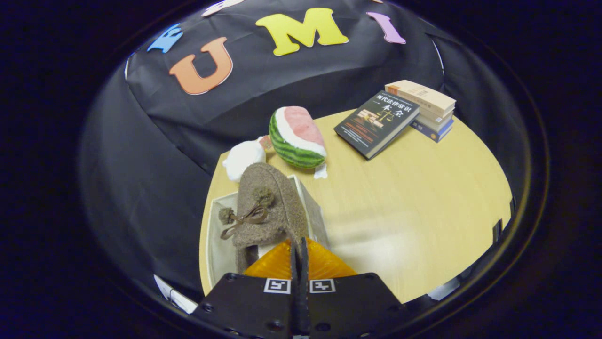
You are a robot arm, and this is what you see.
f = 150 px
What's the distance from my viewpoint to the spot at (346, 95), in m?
Depth: 0.633 m.
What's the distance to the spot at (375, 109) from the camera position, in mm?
Depth: 429 mm.
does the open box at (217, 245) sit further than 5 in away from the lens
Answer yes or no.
Yes.
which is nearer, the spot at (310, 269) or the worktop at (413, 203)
I'd say the spot at (310, 269).
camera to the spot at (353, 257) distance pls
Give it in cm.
It's roughly 25.9 cm from the lens.
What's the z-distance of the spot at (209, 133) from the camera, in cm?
I'd estimate 67.7 cm.
